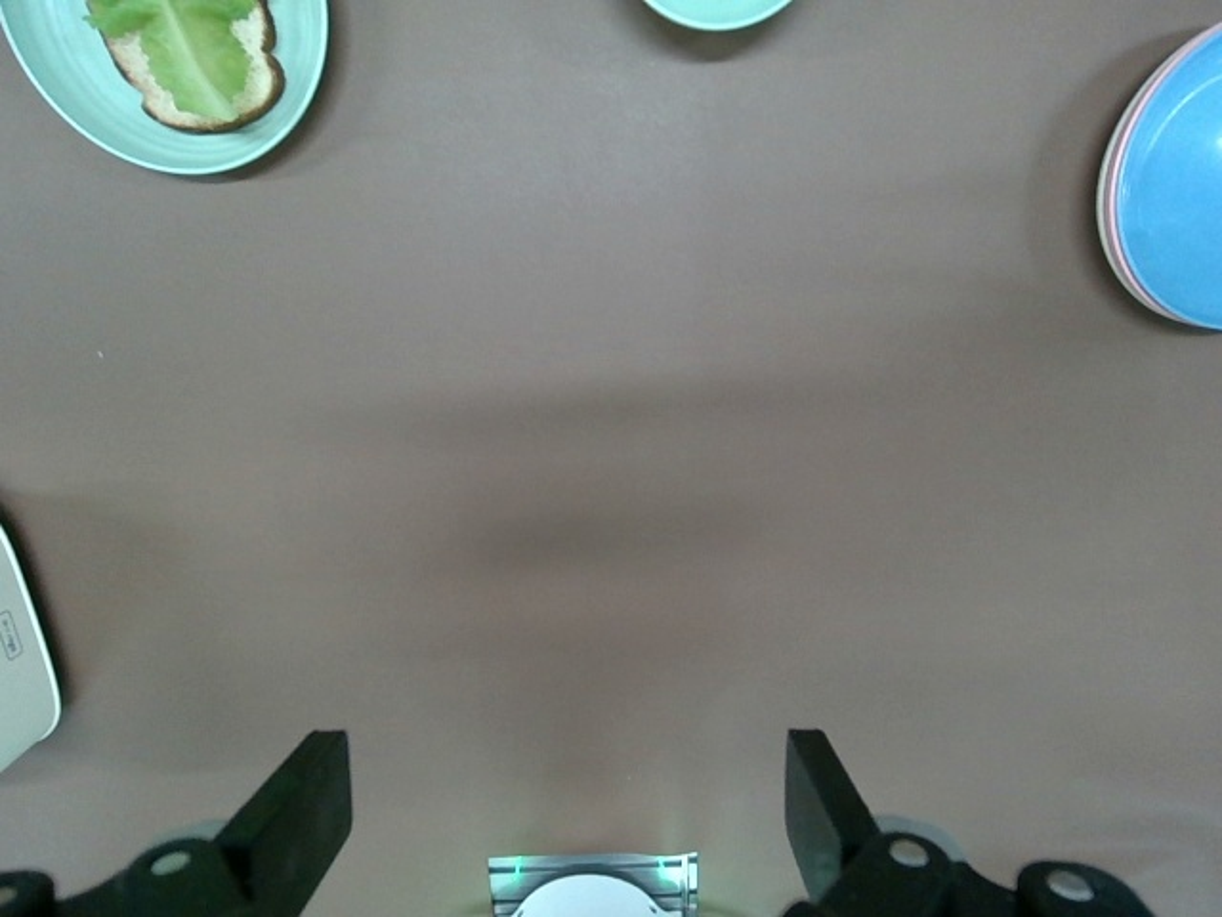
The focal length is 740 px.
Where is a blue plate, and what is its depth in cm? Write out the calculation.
Location: (1169, 163)
Edges: (1167, 71), (1167, 312)
Apparent size = 312 - 71 = 241 px
True size ≈ 15.2 cm
Depth = focal length · true size / apparent size = 740 · 15.2 / 241 = 46.7 cm
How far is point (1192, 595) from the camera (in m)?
0.60
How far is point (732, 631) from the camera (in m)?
0.61
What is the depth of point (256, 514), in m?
0.57
